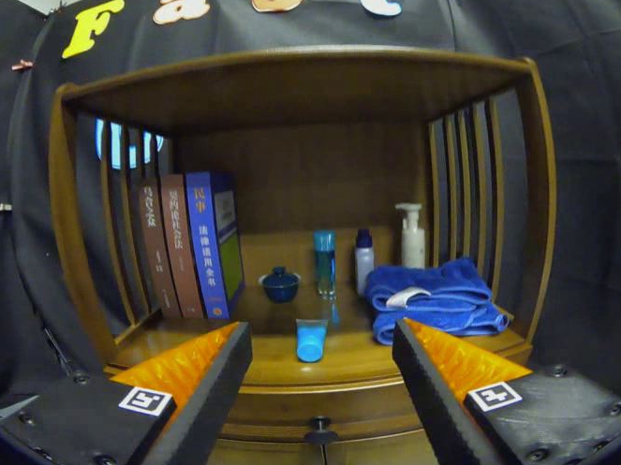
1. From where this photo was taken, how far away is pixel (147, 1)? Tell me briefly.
72.1 centimeters, roughly.
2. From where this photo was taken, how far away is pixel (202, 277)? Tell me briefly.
45.6 centimeters, roughly.
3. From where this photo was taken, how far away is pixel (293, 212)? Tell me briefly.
61.8 centimeters, roughly.
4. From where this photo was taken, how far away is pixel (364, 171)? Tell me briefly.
60.6 centimeters, roughly.
